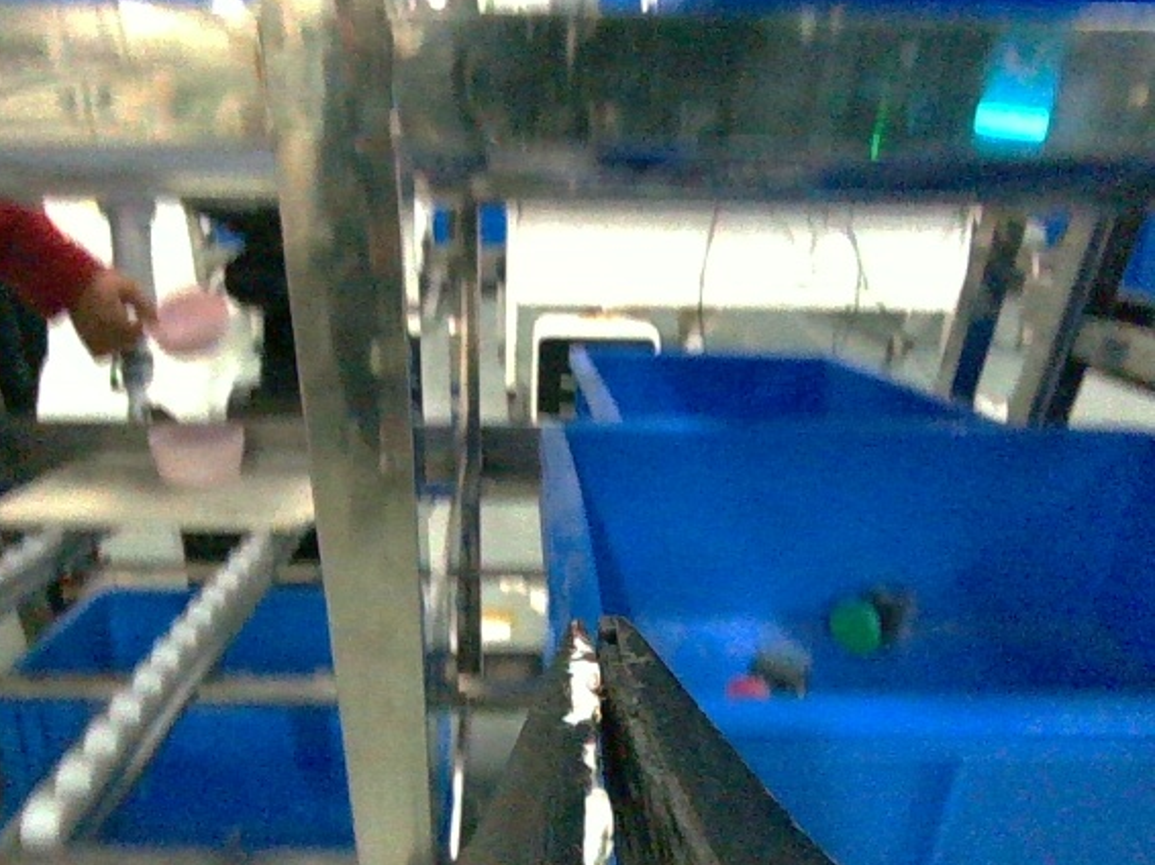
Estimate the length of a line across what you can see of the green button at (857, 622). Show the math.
Actual size ≈ 4.0 cm
Opposite edges: (857, 600), (857, 653)
Size in the image = 653 - 600 = 53 px
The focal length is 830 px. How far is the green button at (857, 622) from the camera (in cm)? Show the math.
Distance from the camera = focal length × actual size / size in the image = 830 × 4.0 / 53 = 62.6 cm
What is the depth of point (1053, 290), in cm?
95.1
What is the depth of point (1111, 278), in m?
0.911
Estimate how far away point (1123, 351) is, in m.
0.884
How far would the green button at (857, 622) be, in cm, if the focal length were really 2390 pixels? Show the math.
Distance from the camera = focal length × actual size / size in the image = 2390 × 4.0 / 53 = 180.4 cm
